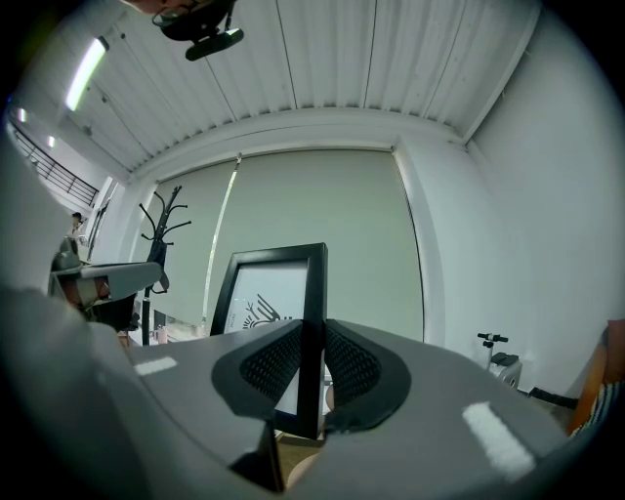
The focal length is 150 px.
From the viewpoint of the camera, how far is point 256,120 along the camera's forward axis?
1.233 meters

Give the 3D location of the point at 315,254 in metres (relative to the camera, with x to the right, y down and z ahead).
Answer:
(0.002, 0.005, 0.128)

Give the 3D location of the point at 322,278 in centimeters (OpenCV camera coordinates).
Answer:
(0.7, 2.5, 11.9)

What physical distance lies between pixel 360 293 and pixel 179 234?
191.1 centimetres

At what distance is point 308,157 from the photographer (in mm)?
1379

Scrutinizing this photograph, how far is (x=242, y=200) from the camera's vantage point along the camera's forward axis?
1.301 meters

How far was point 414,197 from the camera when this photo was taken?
1082 mm

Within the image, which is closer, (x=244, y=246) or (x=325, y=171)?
(x=244, y=246)

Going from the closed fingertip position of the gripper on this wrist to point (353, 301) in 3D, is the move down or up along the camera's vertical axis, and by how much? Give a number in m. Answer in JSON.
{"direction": "down", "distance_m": 0.318}

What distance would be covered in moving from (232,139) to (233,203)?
809 millimetres

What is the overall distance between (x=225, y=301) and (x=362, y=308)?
3.307ft

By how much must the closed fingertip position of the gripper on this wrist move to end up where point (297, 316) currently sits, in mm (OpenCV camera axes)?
(-6, 2, 5)

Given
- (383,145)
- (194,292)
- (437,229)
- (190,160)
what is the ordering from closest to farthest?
(437,229)
(194,292)
(383,145)
(190,160)

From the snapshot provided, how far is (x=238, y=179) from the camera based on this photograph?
1.390 m

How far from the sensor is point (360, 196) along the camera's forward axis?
120.1 centimetres

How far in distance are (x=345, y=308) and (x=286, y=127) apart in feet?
5.702

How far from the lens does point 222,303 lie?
0.415ft

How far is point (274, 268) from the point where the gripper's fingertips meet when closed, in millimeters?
52

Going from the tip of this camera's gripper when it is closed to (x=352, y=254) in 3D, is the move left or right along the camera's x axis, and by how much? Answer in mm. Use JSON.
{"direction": "right", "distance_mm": 290}

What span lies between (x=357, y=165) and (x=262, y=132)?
1.062 meters

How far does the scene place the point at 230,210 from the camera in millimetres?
1285

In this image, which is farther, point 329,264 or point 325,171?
point 325,171

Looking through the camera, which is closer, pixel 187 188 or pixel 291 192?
pixel 291 192

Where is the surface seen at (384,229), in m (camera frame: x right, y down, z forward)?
(0.560, -0.148, 1.103)

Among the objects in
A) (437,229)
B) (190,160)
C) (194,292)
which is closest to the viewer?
(437,229)

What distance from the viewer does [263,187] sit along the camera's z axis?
1318 mm

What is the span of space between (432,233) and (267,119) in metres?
1.859
